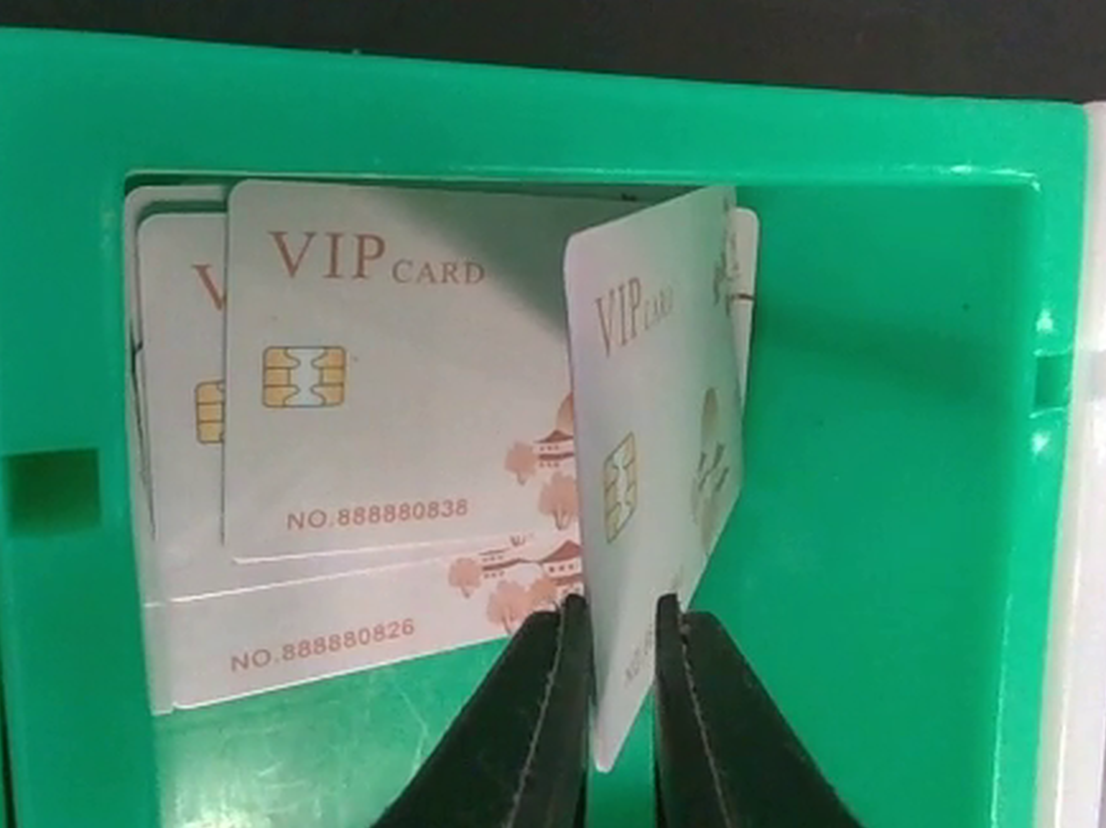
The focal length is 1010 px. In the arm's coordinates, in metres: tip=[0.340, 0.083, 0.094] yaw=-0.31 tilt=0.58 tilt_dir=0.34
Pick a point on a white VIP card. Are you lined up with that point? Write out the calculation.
White VIP card: at (651, 276)
Where the gripper would land: (608, 648)
Error right in the image: about 0.015 m
Error up in the image: about 0.035 m
Image right, in the arm's axes = (cos(yaw), sin(yaw)) = (cos(-0.31), sin(-0.31)) = (0.952, -0.305)
Image up, in the arm's axes = (-sin(yaw), cos(yaw)) = (0.305, 0.952)
Move = error right * image right + error up * image up = 0.015 * (0.952, -0.305) + 0.035 * (0.305, 0.952) = (0.025, 0.029) m
New position = tip + move = (0.340, 0.083) + (0.025, 0.029) = (0.365, 0.112) m
Distance to move = sqrt(0.025^2 + 0.029^2) = 0.038 m
Lined up (within 0.02 m)? 0.038 >= 0.02, so no
